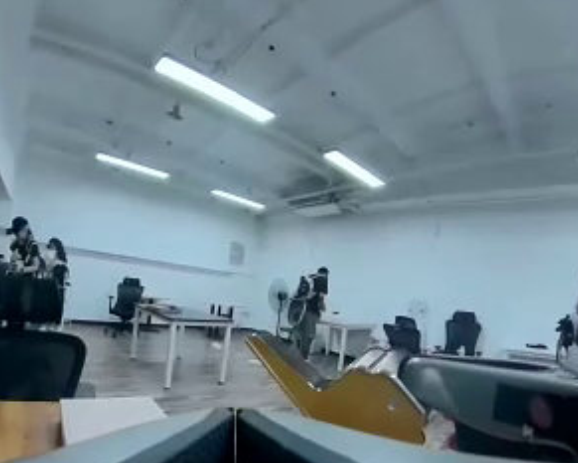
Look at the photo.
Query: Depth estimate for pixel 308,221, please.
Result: 6.267m
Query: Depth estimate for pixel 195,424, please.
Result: 0.083m
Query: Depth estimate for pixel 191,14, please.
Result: 2.420m
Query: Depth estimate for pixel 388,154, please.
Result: 4.933m
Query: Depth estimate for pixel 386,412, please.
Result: 0.148m
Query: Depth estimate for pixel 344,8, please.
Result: 2.491m
